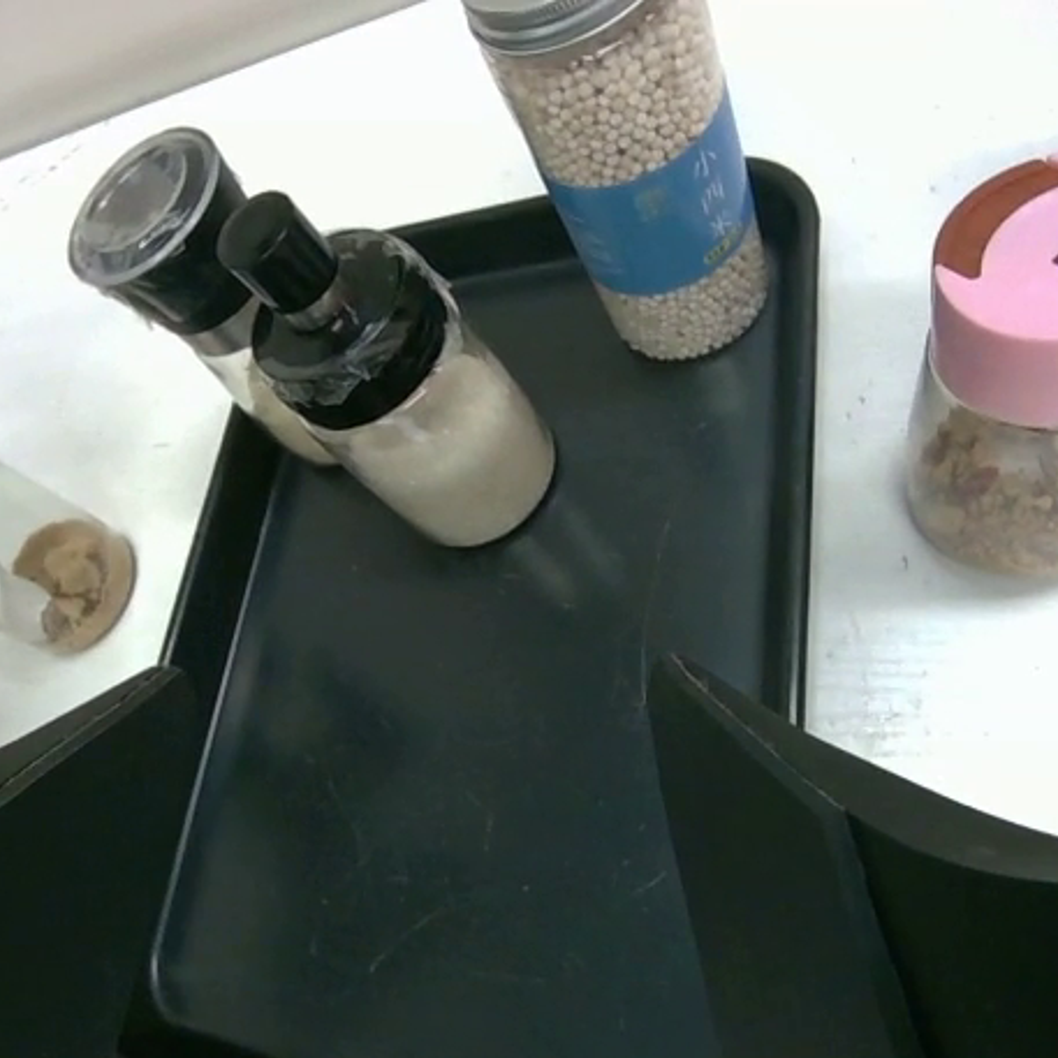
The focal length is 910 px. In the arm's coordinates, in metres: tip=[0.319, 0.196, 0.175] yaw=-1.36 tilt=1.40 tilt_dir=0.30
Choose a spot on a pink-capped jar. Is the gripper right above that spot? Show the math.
Pink-capped jar: at (1042, 429)
Spot straight below the gripper: (672, 850)
Error right in the picture ≈ 0.112 m
Error up in the picture ≈ 0.063 m
Picture right, in the arm's axes = (cos(yaw), sin(yaw)) = (cos(-1.36), sin(-1.36)) = (0.209, -0.978)
Picture up, in the arm's axes = (-sin(yaw), cos(yaw)) = (0.978, 0.209)
Move = error right × picture right + error up × picture up = 0.112 × (0.209, -0.978) + 0.063 × (0.978, 0.209) = (0.085, -0.096) m
Goal = tip + move = (0.319, 0.196) + (0.085, -0.096) = (0.404, 0.100) m
Length of the move = √(0.085² + (-0.096)²) = 0.128 m
Lined up (within 0.02 m)? 0.128 ≥ 0.02, so no
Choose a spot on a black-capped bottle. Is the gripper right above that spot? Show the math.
Black-capped bottle: at (364, 346)
Spot straight below the gripper: (672, 850)
Error right in the picture ≈ -0.039 m
Error up in the picture ≈ 0.120 m
Picture right, in the arm's axes = (cos(yaw), sin(yaw)) = (cos(-1.36), sin(-1.36)) = (0.209, -0.978)
Picture up, in the arm's axes = (-sin(yaw), cos(yaw)) = (0.978, 0.209)
Move = error right × picture right + error up × picture up = -0.039 × (0.209, -0.978) + 0.120 × (0.978, 0.209) = (0.109, 0.063) m
Goal = tip + move = (0.319, 0.196) + (0.109, 0.063) = (0.428, 0.259) m
Length of the move = √(0.109² + 0.063²) = 0.126 m
Lined up (within 0.02 m)? 0.126 ≥ 0.02, so no
